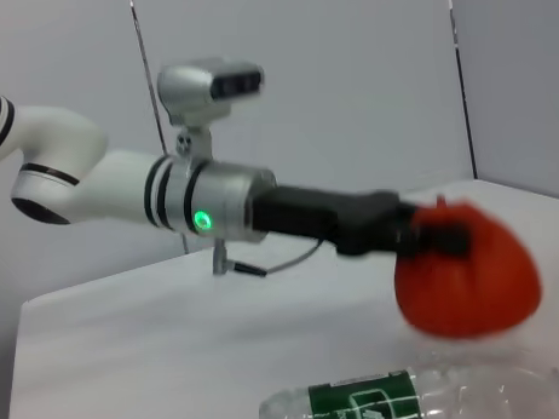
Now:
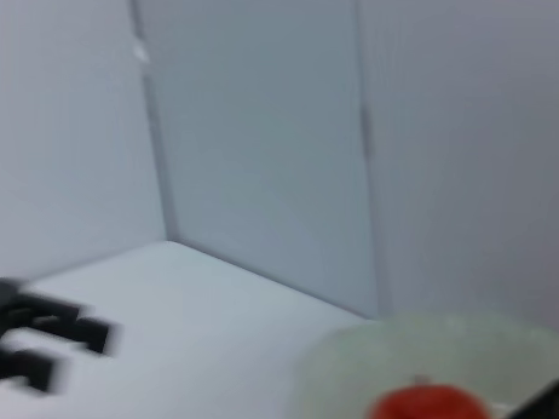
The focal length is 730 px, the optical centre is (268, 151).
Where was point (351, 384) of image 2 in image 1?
out of view
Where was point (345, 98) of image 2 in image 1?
out of view
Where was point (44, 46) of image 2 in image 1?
out of view
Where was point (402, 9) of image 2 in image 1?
out of view
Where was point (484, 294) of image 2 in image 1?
out of view
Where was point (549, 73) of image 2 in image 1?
out of view
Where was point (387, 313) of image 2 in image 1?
out of view
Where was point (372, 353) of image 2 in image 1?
out of view
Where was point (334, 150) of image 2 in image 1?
out of view
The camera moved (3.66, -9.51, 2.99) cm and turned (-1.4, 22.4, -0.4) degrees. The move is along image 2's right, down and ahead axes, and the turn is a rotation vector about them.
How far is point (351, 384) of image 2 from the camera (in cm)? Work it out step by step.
In image 1: out of view, so can't triangulate
Depth ~ 54.0 cm
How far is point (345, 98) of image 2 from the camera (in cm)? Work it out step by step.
In image 1: out of view, so can't triangulate
Depth ~ 63.1 cm
